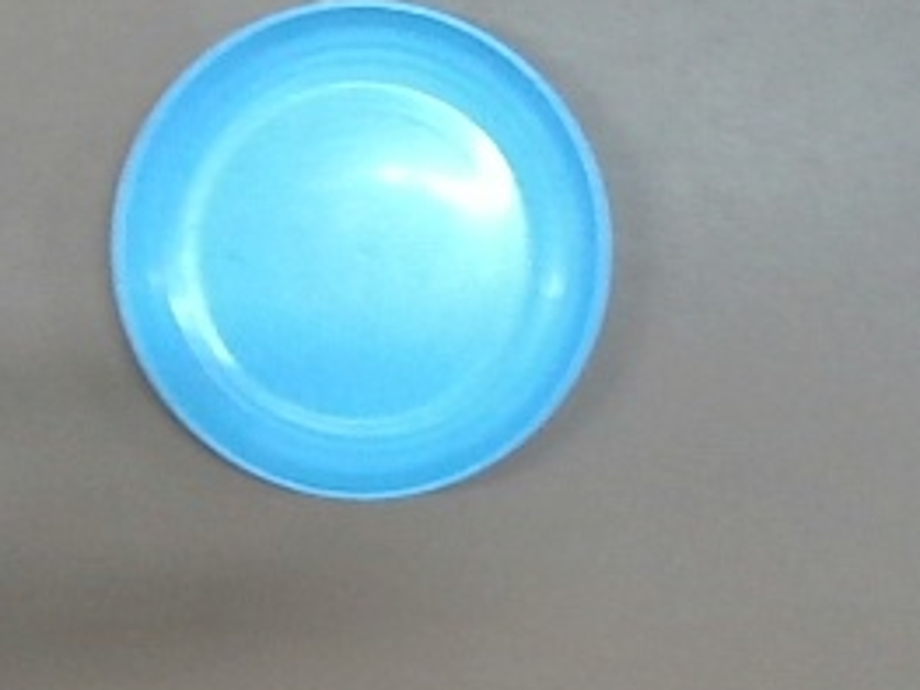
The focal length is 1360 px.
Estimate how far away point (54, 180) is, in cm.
55.6
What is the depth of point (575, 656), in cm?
59.0
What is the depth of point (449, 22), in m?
0.522
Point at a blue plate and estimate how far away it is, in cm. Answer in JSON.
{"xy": [362, 236], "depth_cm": 55.3}
